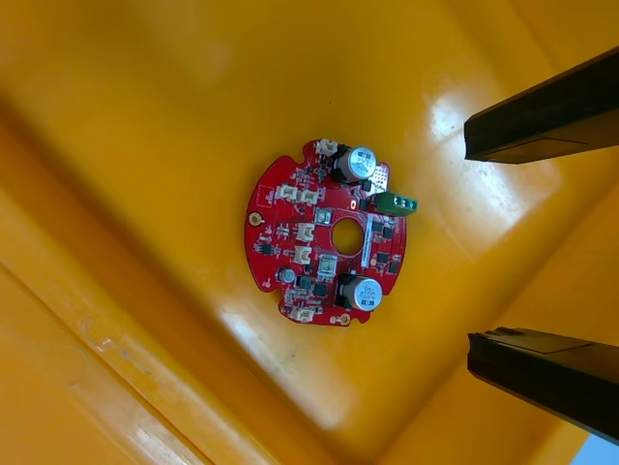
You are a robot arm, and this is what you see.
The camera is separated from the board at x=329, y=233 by 19 cm.
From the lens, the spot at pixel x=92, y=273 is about 12 cm away.
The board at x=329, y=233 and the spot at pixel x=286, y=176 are 4 cm apart.
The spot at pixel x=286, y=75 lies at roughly 20 cm from the camera.
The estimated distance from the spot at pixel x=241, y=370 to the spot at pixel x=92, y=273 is 9 cm.
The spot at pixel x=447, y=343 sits 22 cm from the camera.
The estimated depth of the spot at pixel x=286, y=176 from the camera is 18 cm.
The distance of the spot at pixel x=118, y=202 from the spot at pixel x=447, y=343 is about 19 cm.
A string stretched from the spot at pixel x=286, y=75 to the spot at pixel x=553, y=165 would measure 18 cm.
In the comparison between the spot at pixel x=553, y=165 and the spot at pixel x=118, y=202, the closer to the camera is the spot at pixel x=118, y=202.
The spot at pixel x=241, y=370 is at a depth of 18 cm.
